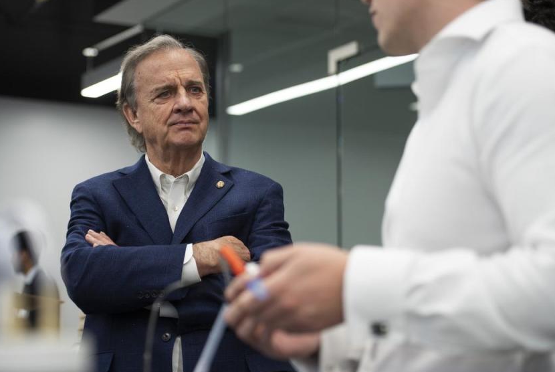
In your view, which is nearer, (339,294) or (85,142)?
(339,294)

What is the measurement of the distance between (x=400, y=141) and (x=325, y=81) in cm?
104

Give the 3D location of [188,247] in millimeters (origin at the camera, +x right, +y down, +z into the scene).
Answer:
(-269, 188, 2397)

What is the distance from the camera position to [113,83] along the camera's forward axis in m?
8.70

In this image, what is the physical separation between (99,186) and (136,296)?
18.7 inches

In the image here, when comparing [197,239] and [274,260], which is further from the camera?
[197,239]

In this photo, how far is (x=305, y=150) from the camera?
17.5 feet

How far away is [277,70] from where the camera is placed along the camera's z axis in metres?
5.85

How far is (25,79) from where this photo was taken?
10.3 metres

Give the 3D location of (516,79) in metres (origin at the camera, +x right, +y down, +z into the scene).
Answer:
(0.31, -0.14, 1.02)

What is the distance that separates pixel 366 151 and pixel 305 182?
28.3 inches

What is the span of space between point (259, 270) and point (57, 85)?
33.2 ft

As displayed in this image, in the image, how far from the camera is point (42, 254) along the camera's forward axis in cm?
104

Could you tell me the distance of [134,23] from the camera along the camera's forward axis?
28.5ft

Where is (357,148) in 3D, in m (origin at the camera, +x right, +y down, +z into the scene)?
(0.48, -0.22, 4.75)

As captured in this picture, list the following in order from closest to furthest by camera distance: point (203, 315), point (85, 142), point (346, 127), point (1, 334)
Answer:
point (1, 334)
point (203, 315)
point (346, 127)
point (85, 142)

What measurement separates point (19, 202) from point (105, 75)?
788cm

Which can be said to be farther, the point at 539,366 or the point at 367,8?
the point at 367,8

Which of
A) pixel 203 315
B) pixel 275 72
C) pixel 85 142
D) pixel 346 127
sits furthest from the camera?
pixel 85 142

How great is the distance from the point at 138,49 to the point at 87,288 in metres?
0.94

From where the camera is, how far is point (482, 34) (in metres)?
1.13

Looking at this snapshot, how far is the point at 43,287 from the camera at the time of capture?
39.0 inches

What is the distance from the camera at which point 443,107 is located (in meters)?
1.15
